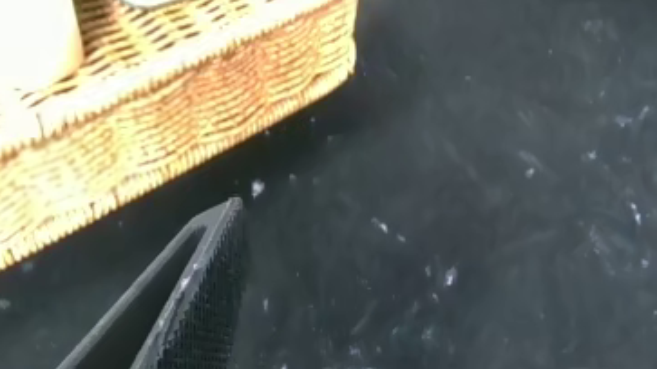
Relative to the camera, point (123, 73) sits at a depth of 19.8 centimetres.
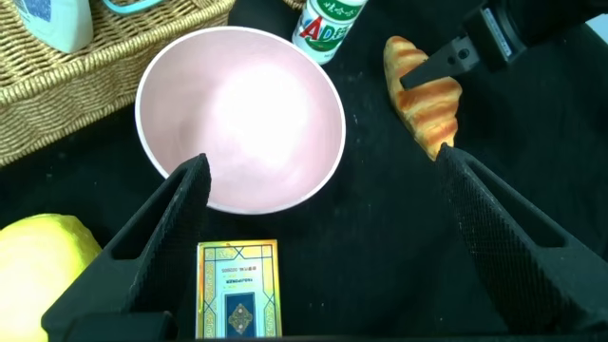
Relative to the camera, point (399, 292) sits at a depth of 27.7 centimetres.
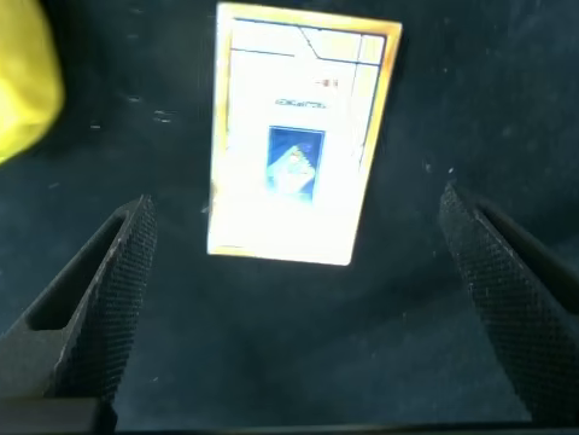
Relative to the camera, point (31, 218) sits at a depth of 16.6 centimetres.
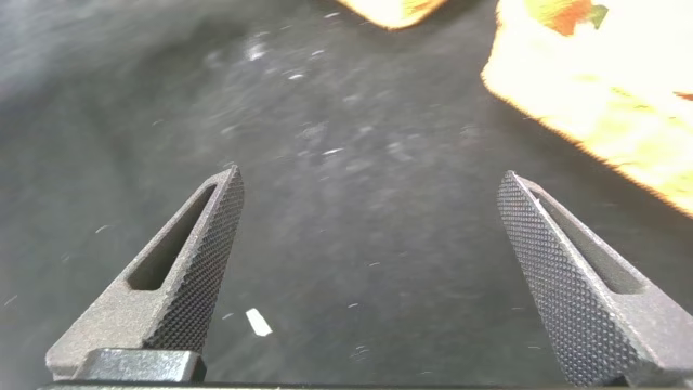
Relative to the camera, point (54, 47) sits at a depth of 44.2 centimetres.
